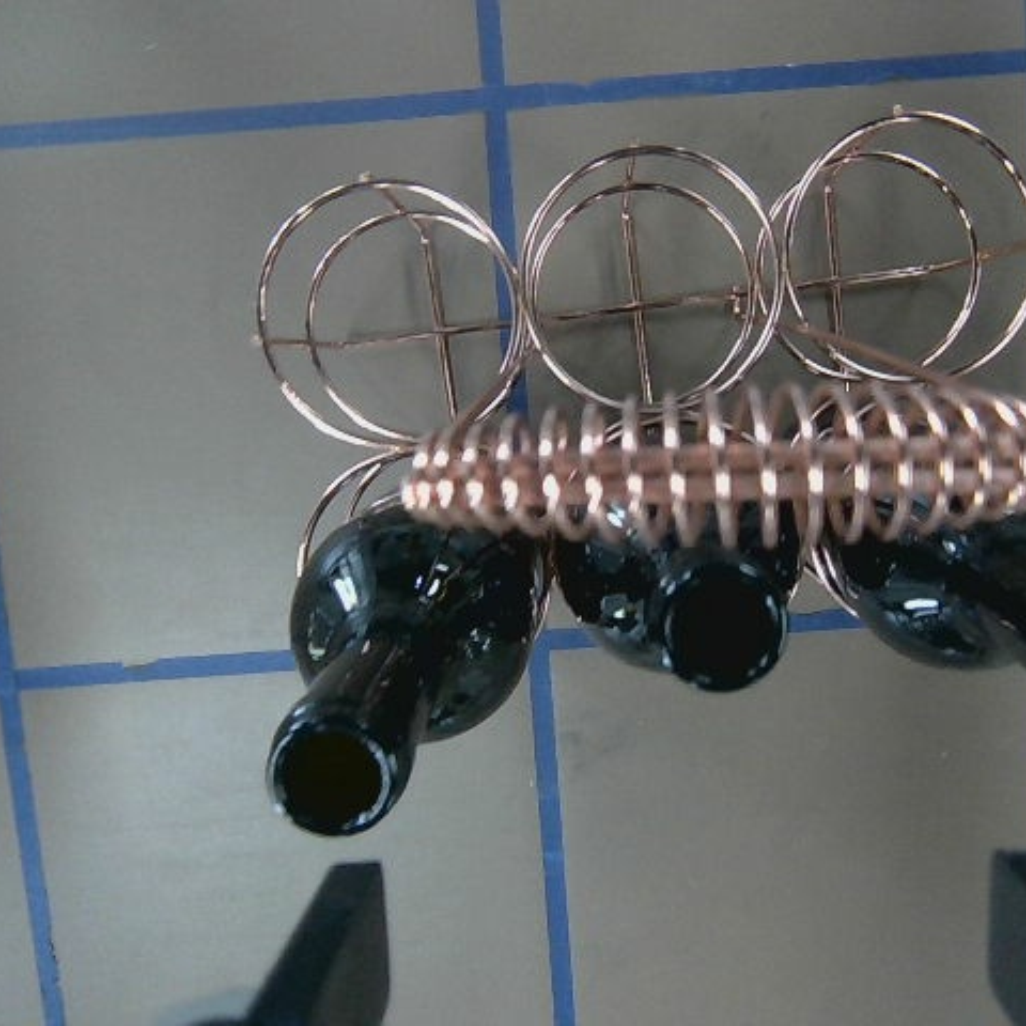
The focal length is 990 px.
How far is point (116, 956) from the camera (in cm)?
46.7
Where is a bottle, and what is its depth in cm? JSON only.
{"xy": [415, 618], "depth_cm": 24.6}
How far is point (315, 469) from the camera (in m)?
0.44
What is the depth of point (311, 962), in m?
0.12
